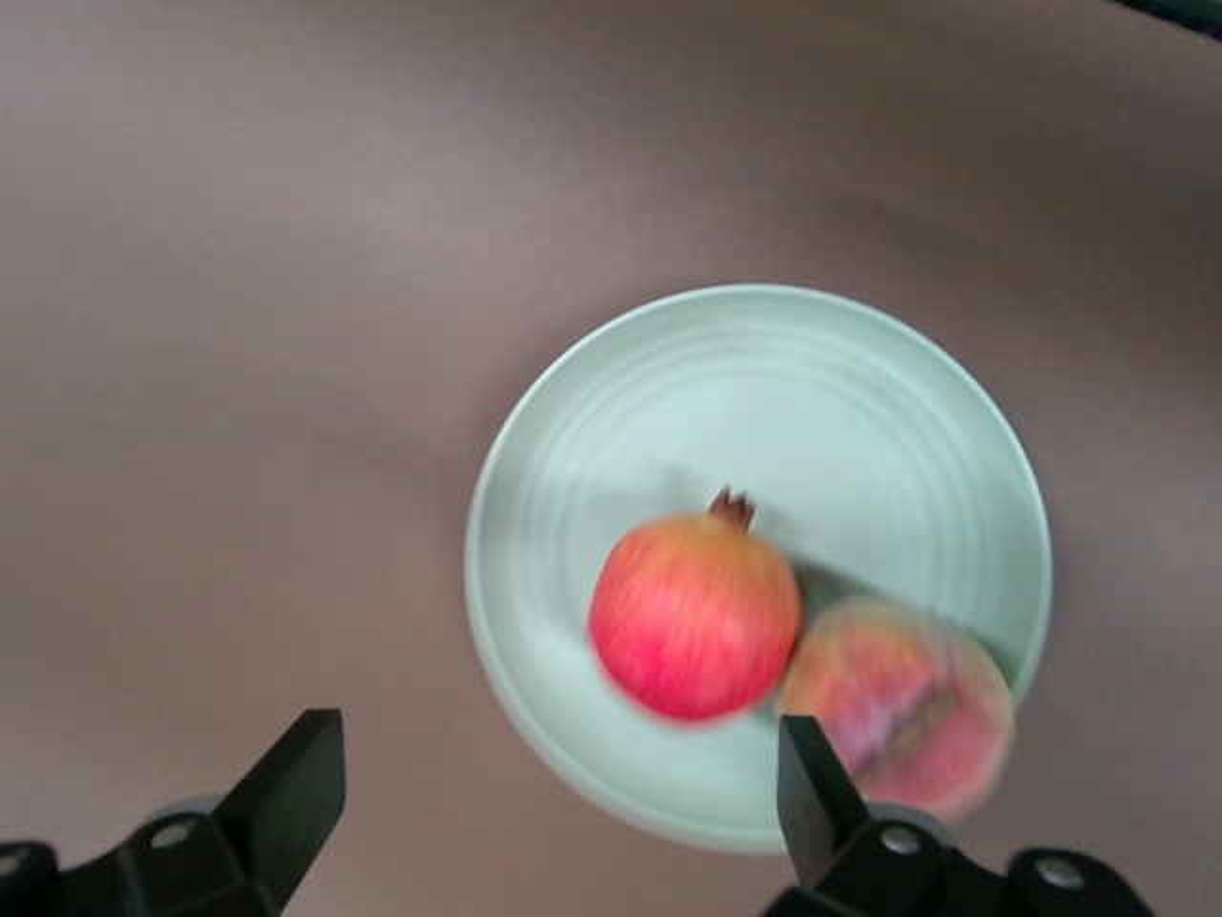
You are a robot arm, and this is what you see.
### For the pomegranate at [695, 616] and the green plate at [573, 440], which is farther from the camera?
green plate

### With the gripper opened to 20 centimeters, will the pomegranate at [695, 616] fit between the fingers? Yes or no?
yes

### What's the straight distance from the green plate at [573, 440] over to the pomegranate at [695, 616]? Answer in cm.
9.4

